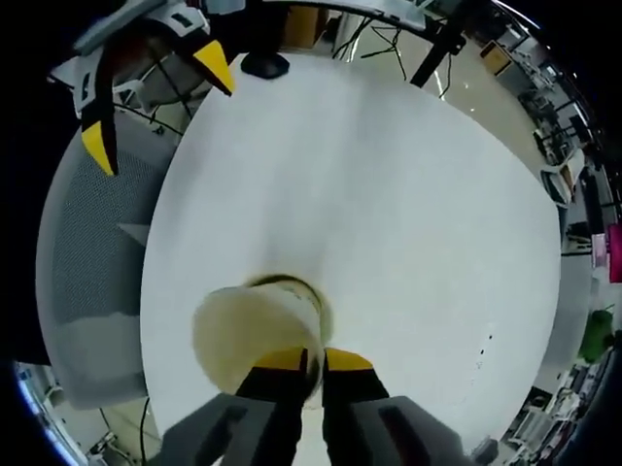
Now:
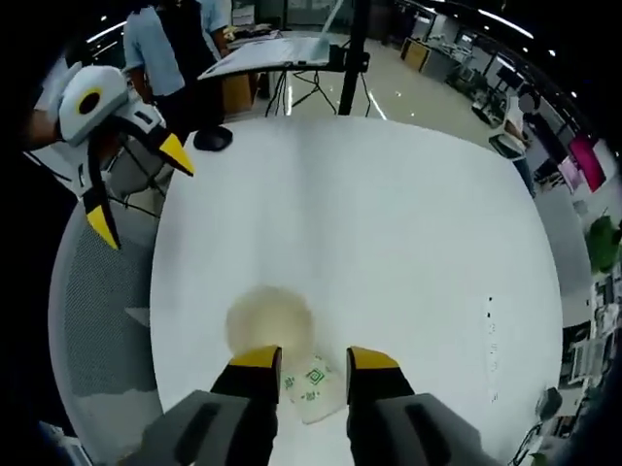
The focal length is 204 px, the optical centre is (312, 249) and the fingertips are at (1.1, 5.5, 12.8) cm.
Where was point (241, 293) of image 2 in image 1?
[248, 246]
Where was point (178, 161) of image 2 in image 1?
[216, 75]
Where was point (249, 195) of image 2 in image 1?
[289, 136]
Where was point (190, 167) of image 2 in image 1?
[229, 85]
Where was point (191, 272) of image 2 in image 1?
[201, 206]
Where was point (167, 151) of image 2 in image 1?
[204, 61]
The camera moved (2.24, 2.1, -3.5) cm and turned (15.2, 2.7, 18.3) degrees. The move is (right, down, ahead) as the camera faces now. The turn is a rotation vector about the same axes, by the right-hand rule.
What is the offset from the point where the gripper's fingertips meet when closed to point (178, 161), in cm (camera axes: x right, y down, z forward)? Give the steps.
Same point in image 1: (216, 75)
Lens distortion: too large to triangulate
Depth by eye ≈ 16.3 cm
Right of the camera ≈ -13.8 cm
Down from the camera ≈ -9.1 cm
From the fingertips = (right, down, depth) − fingertips = (-13.8, -9.1, 16.3) − (1.1, 5.5, 12.8) = (-14.9, -14.6, 3.5) cm
Would closing now pinch that exact spot? no
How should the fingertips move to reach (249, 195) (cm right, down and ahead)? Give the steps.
Same point in image 1: (289, 136)
Lens distortion: too large to triangulate
Depth by eye ≈ 31.9 cm
Right of the camera ≈ -10.4 cm
Down from the camera ≈ -8.9 cm
From the fingertips = (right, down, depth) − fingertips = (-10.4, -8.9, 31.9) − (1.1, 5.5, 12.8) = (-11.5, -14.4, 19.1) cm
Would closing now pinch that exact spot? no
